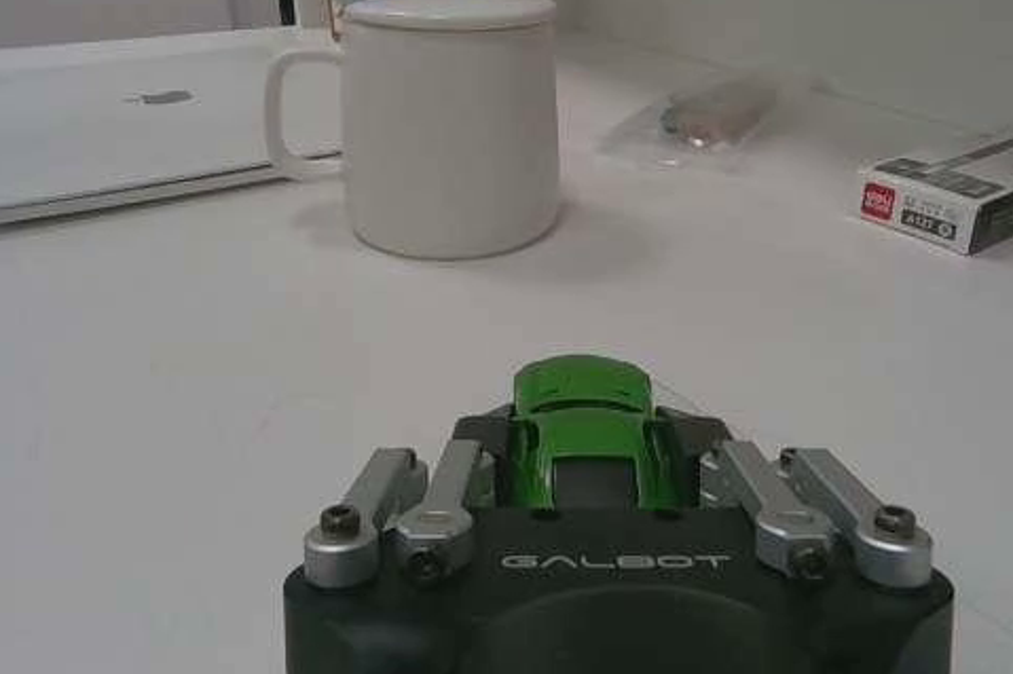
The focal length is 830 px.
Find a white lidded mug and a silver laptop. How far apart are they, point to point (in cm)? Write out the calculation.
White lidded mug: pixel (453, 123), depth ≈ 31.3 cm
Silver laptop: pixel (115, 123), depth ≈ 47.6 cm
Offset in the image plane ≈ 21.5 cm
Depth offset = 47.6 - 31.3 = 16.3 cm
Total distance = √(offset in the image plane² + depth offset²) = √(21.5² + 16.3²) = 27.0 cm
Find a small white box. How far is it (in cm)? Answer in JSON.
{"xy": [984, 182], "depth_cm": 35.8}
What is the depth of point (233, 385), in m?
0.250
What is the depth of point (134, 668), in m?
0.159
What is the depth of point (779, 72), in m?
0.605
